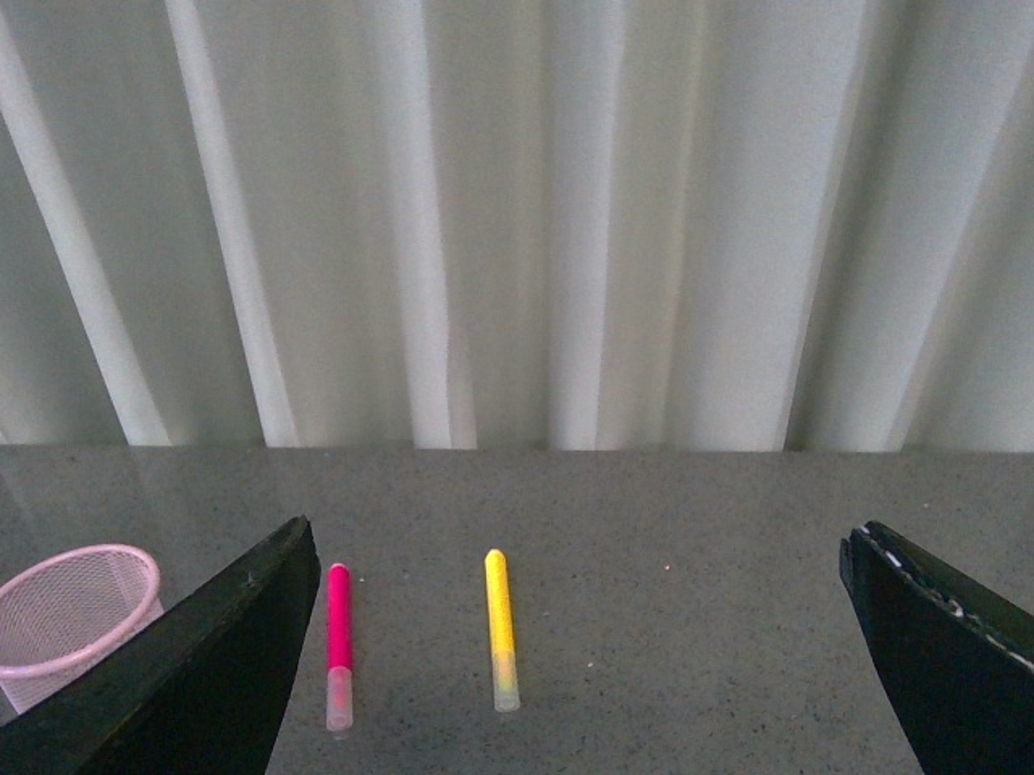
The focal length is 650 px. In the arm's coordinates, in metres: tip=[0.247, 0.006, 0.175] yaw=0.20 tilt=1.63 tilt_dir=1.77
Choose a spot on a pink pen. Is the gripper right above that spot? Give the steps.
Pink pen: pixel (340, 580)
Where the gripper would land: below the image
Gap right in the image ≈ -0.151 m
Gap up in the image ≈ 0.291 m
Image right, in the arm's axes = (cos(yaw), sin(yaw)) = (cos(0.20), sin(0.20)) = (0.980, 0.199)
Image up, in the arm's axes = (-sin(yaw), cos(yaw)) = (-0.199, 0.980)
Move = gap right × image right + gap up × image up = -0.151 × (0.980, 0.199) + 0.291 × (-0.199, 0.980) = (-0.206, 0.255) m
Target = tip + move = (0.247, 0.006) + (-0.206, 0.255) = (0.041, 0.261) m
Distance to move = √((-0.206)² + 0.255²) = 0.328 m
Lined up (within 0.02 m)? 0.328 ≥ 0.02, so no
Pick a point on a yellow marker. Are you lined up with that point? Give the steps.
Yellow marker: pixel (501, 622)
Where the gripper would land: below the image
Gap right in the image ≈ -0.028 m
Gap up in the image ≈ 0.249 m
Image right, in the arm's axes = (cos(yaw), sin(yaw)) = (cos(0.20), sin(0.20)) = (0.980, 0.199)
Image up, in the arm's axes = (-sin(yaw), cos(yaw)) = (-0.199, 0.980)
Move = gap right × image right + gap up × image up = -0.028 × (0.980, 0.199) + 0.249 × (-0.199, 0.980) = (-0.077, 0.238) m
Target = tip + move = (0.247, 0.006) + (-0.077, 0.238) = (0.170, 0.244) m
Distance to move = √((-0.077)² + 0.238²) = 0.250 m
Lined up (within 0.02 m)? 0.250 ≥ 0.02, so no
